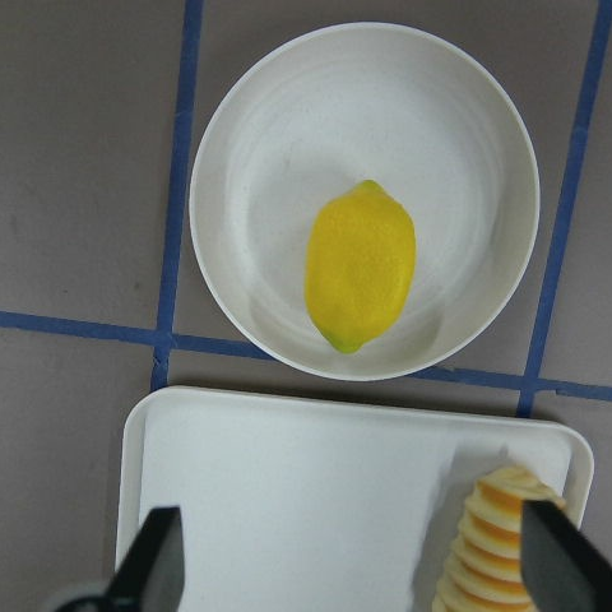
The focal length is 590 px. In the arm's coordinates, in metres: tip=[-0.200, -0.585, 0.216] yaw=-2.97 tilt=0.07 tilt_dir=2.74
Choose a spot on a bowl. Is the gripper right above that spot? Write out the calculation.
Bowl: at (355, 102)
Going straight down, the gripper lands at: (307, 356)
Gap right in the picture ~ 0.031 m
Gap up in the picture ~ 0.146 m
Picture right, in the arm's axes = (cos(yaw), sin(yaw)) = (cos(-2.97), sin(-2.97)) = (-0.985, -0.171)
Picture up, in the arm's axes = (-sin(yaw), cos(yaw)) = (0.171, -0.985)
Move = gap right * picture right + gap up * picture up = 0.031 * (-0.985, -0.171) + 0.146 * (0.171, -0.985) = (-0.006, -0.149) m
Goal = tip + move = (-0.200, -0.585) + (-0.006, -0.149) = (-0.206, -0.734) m
Length of the move = sqrt((-0.006)**2 + (-0.149)**2) = 0.149 m
Lined up (within 0.02 m)? 0.149 >= 0.02, so no
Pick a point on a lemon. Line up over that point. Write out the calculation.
Lemon: at (360, 264)
Going straight down, the gripper lands at: (307, 356)
Gap right in the picture ~ 0.026 m
Gap up in the picture ~ 0.056 m
Picture right, in the arm's axes = (cos(yaw), sin(yaw)) = (cos(-2.97), sin(-2.97)) = (-0.985, -0.171)
Picture up, in the arm's axes = (-sin(yaw), cos(yaw)) = (0.171, -0.985)
Move = gap right * picture right + gap up * picture up = 0.026 * (-0.985, -0.171) + 0.056 * (0.171, -0.985) = (-0.016, -0.060) m
Goal = tip + move = (-0.200, -0.585) + (-0.016, -0.060) = (-0.216, -0.645) m
Length of the move = sqrt((-0.016)**2 + (-0.060)**2) = 0.062 m
Already lined up (within 0.02 m)? 0.062 >= 0.02, so no
